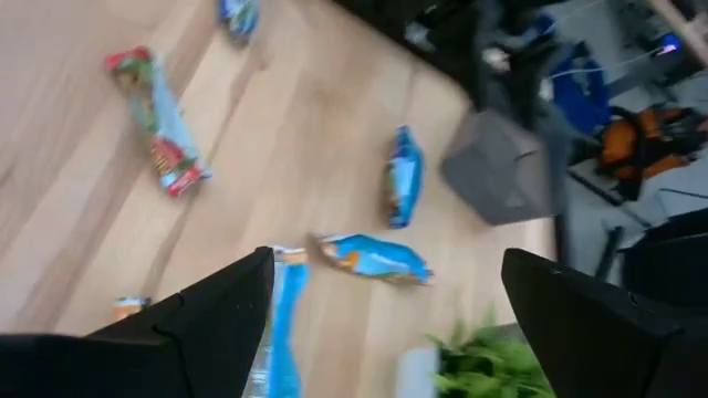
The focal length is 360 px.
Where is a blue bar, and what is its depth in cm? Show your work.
Location: (371, 257)
Endpoints: (368, 276), (377, 238)
Apparent size = √((377 − 368)² + (276 − 238)²) = 39 px
Actual size ≈ 4.1 cm
Distance = focal length × actual size ÷ apparent size = 360 × 4.1 ÷ 39 = 37.8 cm
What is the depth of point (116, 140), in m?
0.289
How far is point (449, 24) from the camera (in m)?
0.304
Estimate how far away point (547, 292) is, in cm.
8.6
